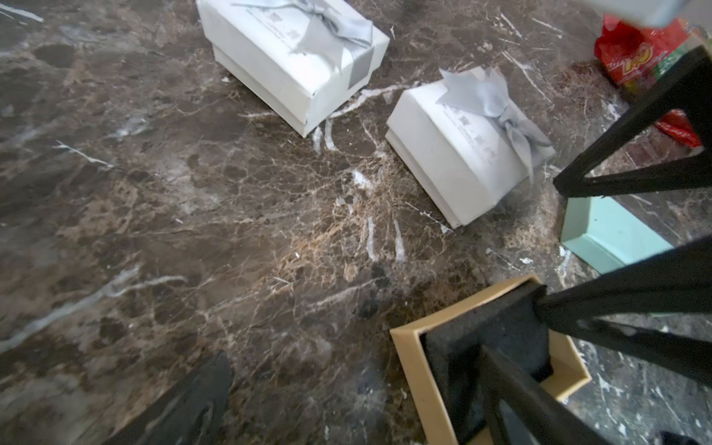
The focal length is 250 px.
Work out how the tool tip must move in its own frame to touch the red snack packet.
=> Go 0.314 m to the right, 0.117 m up and 0.268 m forward.
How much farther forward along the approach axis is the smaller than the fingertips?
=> That'd be 0.067 m.
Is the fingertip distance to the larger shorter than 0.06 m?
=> No
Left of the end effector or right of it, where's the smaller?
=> Looks like right.
